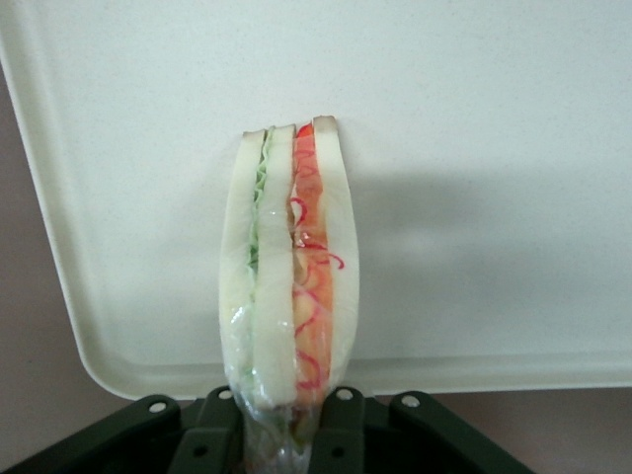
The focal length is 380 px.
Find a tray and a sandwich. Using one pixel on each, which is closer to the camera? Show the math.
Tray: pixel (473, 118), depth ~ 19.8 cm
Sandwich: pixel (291, 268), depth ~ 13.2 cm
Comparison: 13.2 < 19.8
Closer to the camera: sandwich
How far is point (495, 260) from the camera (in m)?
0.222
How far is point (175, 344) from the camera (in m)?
0.238
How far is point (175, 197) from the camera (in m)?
0.210
